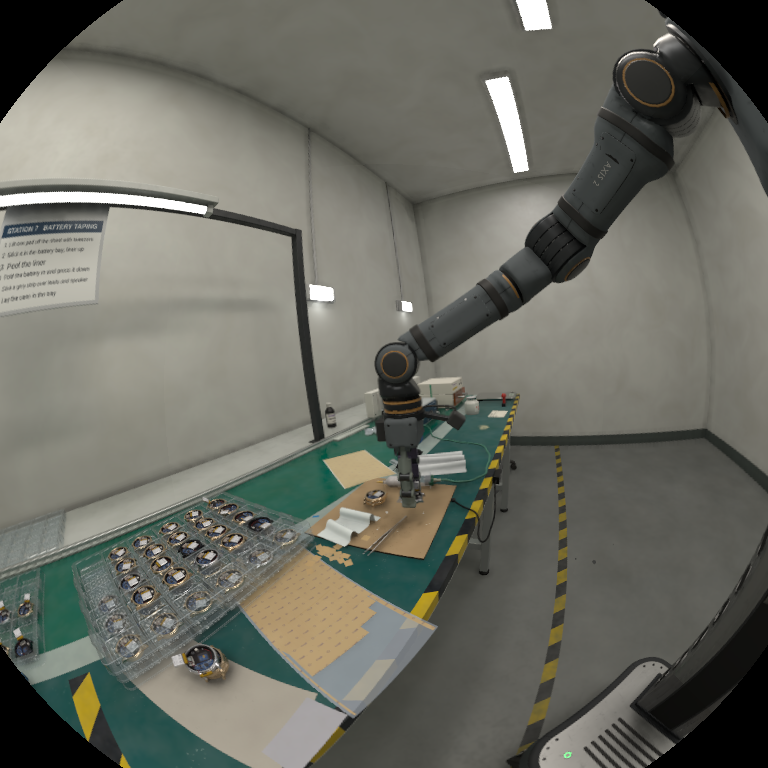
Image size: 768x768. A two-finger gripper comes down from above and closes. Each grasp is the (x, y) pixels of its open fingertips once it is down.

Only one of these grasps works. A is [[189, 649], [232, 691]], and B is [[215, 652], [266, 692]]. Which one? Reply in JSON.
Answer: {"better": "A", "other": "finger_hits_object"}

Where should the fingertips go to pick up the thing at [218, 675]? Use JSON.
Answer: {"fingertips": [[186, 686], [230, 651]]}

